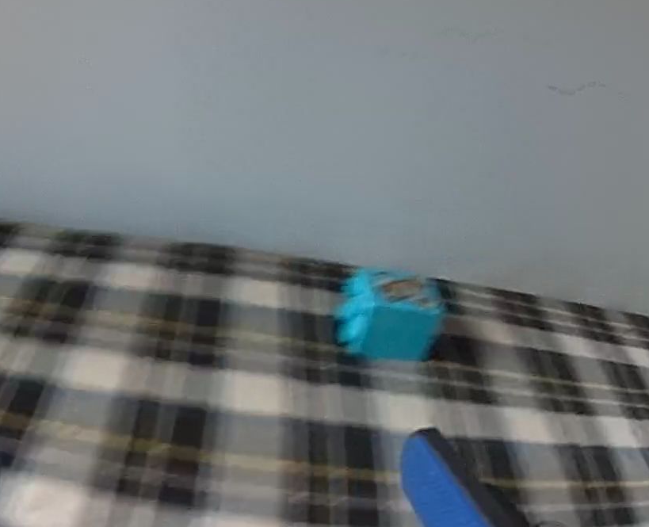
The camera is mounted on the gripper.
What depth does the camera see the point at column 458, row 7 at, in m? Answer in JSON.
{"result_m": 0.25}
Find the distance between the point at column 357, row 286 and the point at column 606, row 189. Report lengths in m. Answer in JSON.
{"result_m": 0.22}
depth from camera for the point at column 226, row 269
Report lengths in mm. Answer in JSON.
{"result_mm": 283}
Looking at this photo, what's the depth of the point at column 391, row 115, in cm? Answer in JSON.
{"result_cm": 28}
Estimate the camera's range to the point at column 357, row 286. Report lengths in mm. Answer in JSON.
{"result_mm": 251}
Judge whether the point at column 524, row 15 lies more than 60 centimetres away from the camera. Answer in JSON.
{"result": false}
